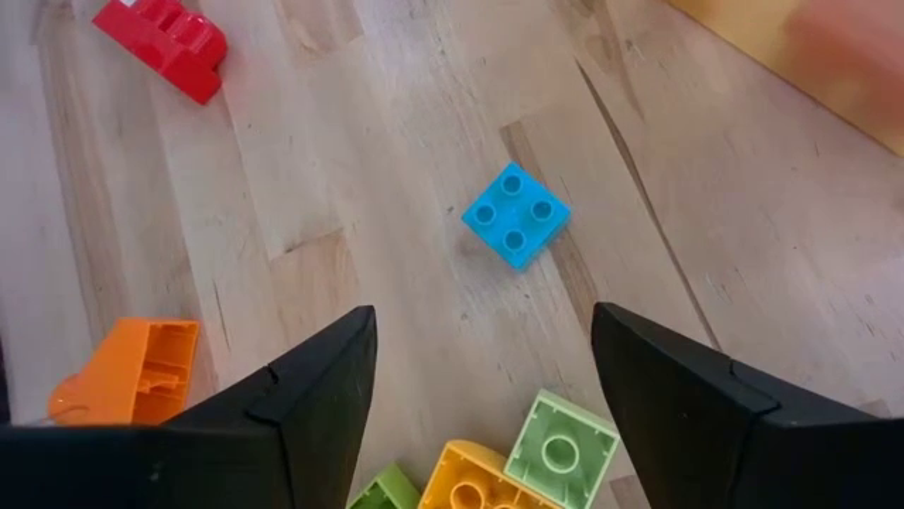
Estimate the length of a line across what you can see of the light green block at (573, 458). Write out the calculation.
Actual span ≈ 3.2 cm
Opposite edges: (520, 432), (604, 473)
Span in the image = √((604 - 520)² + (473 - 432)²) = 93 px
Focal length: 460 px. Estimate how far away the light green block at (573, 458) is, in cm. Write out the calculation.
Depth = focal length · actual span / span in the image = 460 · 3.2 / 93 = 15.8 cm
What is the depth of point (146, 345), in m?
0.21
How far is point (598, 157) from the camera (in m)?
0.20
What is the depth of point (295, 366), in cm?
7.4
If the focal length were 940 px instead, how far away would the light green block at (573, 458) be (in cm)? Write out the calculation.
Depth = focal length · actual span / span in the image = 940 · 3.2 / 93 = 32.3 cm
